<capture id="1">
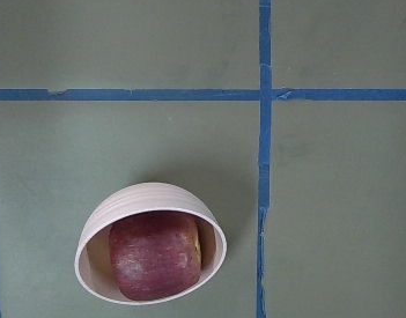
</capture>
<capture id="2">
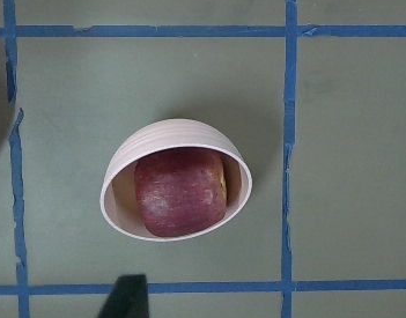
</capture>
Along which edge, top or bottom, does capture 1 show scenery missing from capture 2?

Top.

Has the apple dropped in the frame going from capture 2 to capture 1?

Yes.

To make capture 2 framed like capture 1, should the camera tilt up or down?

Up.

